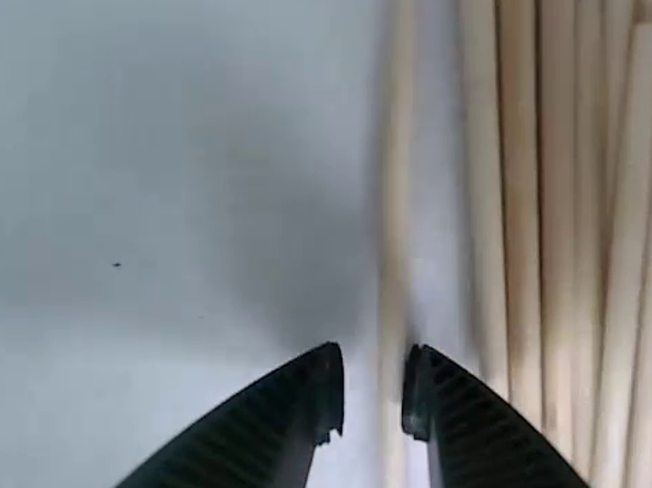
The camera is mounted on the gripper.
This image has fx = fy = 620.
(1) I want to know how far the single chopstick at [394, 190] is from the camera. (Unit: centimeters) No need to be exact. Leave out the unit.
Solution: 13
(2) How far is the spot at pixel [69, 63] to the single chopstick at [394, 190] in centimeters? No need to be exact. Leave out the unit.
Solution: 7
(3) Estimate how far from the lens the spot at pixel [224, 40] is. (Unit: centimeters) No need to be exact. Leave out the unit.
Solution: 12
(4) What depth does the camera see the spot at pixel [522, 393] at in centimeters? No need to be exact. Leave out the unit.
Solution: 15
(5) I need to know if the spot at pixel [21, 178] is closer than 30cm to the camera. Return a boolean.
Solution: true
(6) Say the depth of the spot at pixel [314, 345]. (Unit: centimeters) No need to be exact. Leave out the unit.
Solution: 15
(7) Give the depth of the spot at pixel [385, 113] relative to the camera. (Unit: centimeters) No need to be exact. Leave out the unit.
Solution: 13
